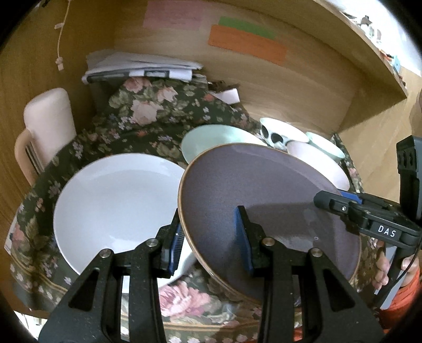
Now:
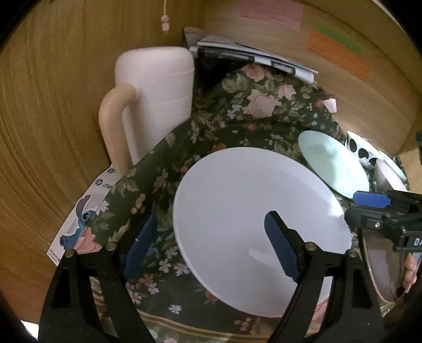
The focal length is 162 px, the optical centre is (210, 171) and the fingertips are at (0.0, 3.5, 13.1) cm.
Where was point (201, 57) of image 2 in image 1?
[91, 82]
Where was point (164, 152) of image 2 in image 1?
[52, 170]
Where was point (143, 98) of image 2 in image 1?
[37, 136]
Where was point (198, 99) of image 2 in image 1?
[95, 118]
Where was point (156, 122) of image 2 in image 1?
[48, 150]
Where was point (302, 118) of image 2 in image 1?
[190, 116]
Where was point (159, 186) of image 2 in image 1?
[54, 193]
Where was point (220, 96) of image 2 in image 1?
[109, 113]
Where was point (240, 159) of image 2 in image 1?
[113, 167]
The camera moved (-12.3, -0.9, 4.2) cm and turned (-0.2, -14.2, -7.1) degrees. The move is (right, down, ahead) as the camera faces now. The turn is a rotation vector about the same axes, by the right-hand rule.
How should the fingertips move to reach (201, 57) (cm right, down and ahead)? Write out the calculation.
Match in image 1: (91, 82)
Lens distortion: too large to triangulate
Depth by eye ≈ 19.9 cm
Right of the camera ≈ -1.3 cm
Down from the camera ≈ -17.2 cm
Offset = (right, down, depth) - fingertips = (-1.3, -17.2, 19.9) - (0.0, 3.5, 13.1) = (-1.3, -20.7, 6.8) cm
Between the fingers? no
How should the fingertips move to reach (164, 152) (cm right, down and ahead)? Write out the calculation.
Match in image 1: (52, 170)
Lens distortion: too large to triangulate
Depth by eye ≈ 13.6 cm
Right of the camera ≈ -4.0 cm
Down from the camera ≈ -1.7 cm
Offset = (right, down, depth) - fingertips = (-4.0, -1.7, 13.6) - (0.0, 3.5, 13.1) = (-4.0, -5.2, 0.5) cm
Between the fingers? no
